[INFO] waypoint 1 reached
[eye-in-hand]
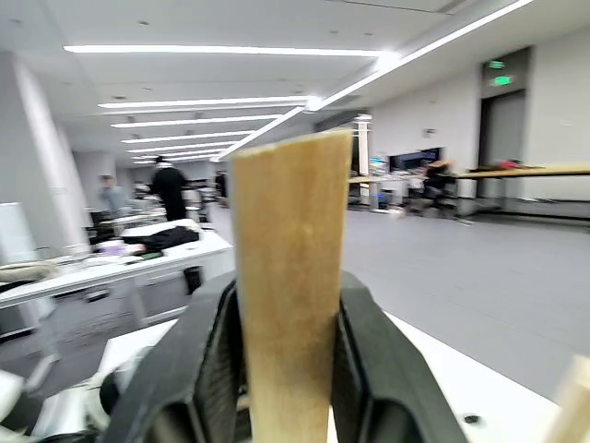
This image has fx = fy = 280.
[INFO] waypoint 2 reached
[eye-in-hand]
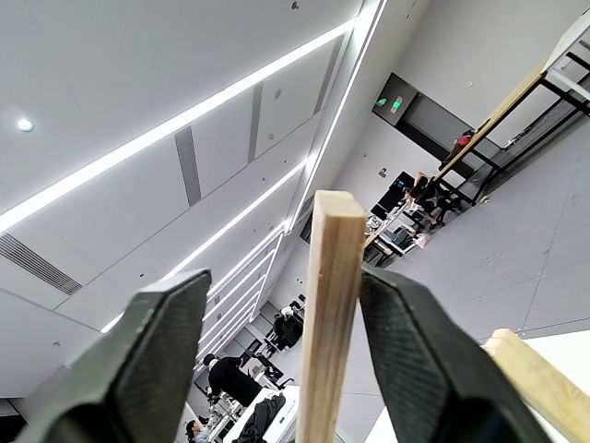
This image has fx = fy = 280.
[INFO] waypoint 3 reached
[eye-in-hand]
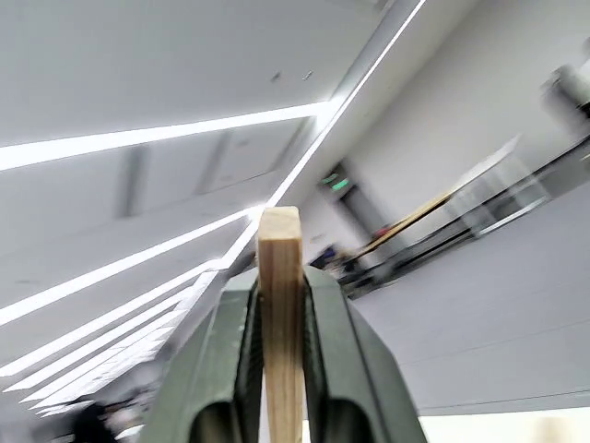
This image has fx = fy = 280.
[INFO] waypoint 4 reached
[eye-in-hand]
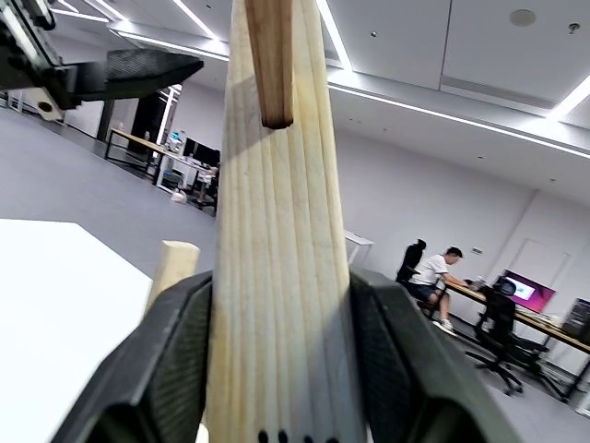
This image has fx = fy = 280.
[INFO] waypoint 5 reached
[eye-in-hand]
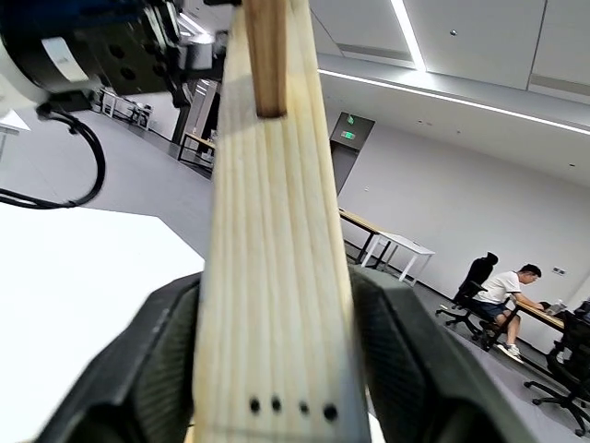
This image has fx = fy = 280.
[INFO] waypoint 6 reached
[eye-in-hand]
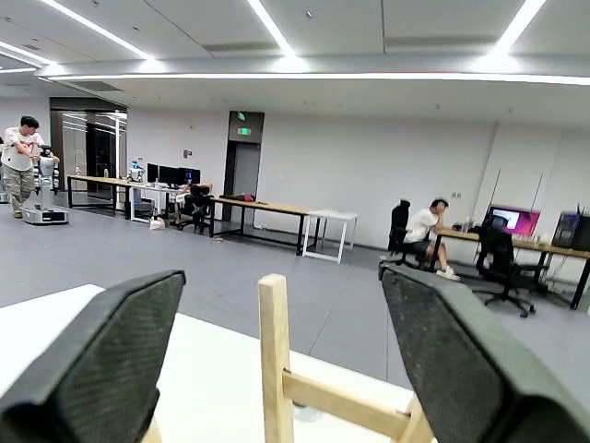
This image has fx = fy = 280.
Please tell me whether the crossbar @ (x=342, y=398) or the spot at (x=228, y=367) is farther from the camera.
the spot at (x=228, y=367)

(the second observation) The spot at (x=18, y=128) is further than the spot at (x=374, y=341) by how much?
approx. 1.295m

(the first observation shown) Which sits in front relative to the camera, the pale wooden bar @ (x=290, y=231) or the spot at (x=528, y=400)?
the pale wooden bar @ (x=290, y=231)

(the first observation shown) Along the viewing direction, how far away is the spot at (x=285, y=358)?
approx. 0.072m

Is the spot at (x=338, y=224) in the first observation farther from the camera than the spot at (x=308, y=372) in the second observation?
no

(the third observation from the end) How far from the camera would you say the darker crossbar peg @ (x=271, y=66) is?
approx. 0.077m

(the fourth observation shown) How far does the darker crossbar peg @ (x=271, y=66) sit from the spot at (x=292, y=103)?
approx. 0.016m

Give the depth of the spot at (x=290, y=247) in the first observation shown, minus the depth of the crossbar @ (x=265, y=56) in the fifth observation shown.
-0.021m

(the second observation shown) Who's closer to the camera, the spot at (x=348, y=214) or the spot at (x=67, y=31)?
the spot at (x=348, y=214)

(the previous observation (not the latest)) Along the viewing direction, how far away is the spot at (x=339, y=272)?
approx. 0.079m

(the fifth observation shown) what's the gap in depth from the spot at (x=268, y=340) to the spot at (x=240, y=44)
approx. 0.046m

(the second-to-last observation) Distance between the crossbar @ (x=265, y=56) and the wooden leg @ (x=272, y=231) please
approx. 0.052m

